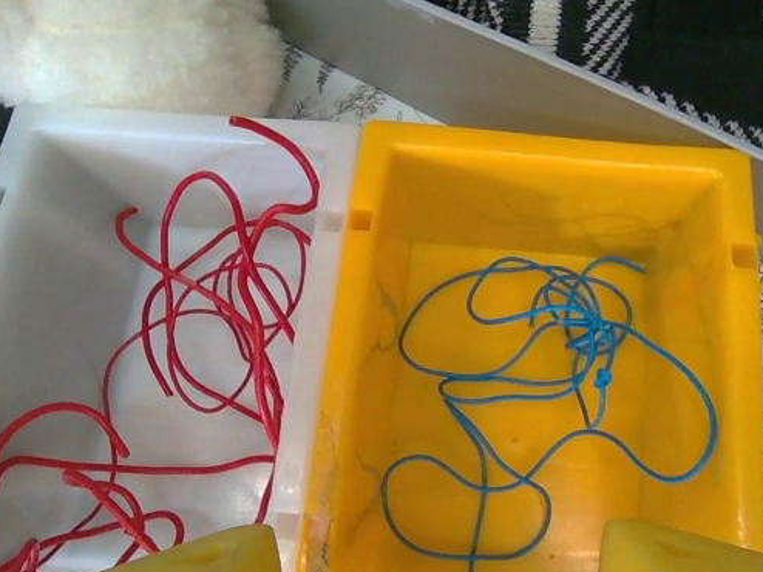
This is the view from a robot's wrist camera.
To approach the white plush toy from its side facing toward the gripper, should you come in from the left or right, in the camera's view? -> right
Looking at this photo directly, which side of the picture is the white plush toy on, left or right? -> left
